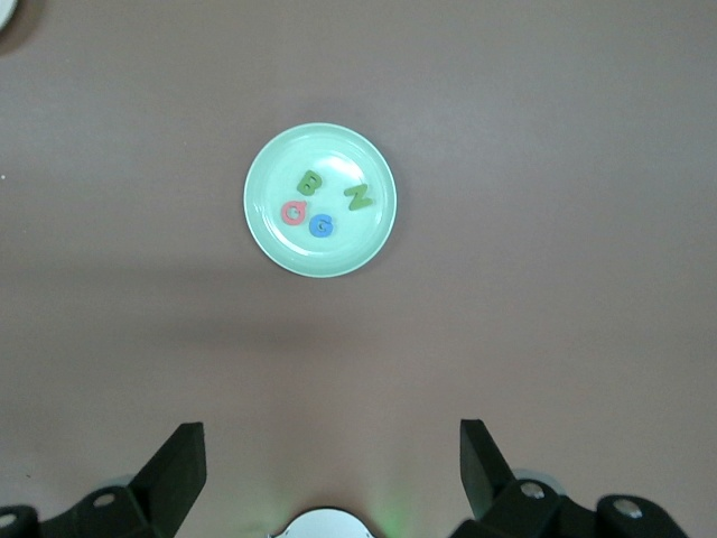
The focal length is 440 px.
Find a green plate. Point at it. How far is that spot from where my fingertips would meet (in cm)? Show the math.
Where the fingertips would meet: pixel (332, 428), depth ~ 16.4 cm
Green plate: pixel (319, 189), depth ~ 58.2 cm
Ahead = object depth - fingertip depth = 58.2 - 16.4 = 41.8 cm
Right of the fingertips ~ -4.4 cm
Down from the fingertips ~ -16.8 cm
Distance = sqrt(ahead**2 + right**2 + down**2) = sqrt(41.8**2 + (-4.4)**2 + (-16.8)**2) = 45.3 cm
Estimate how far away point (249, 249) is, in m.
0.60
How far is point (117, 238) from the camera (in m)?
0.59
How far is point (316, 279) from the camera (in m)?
0.61
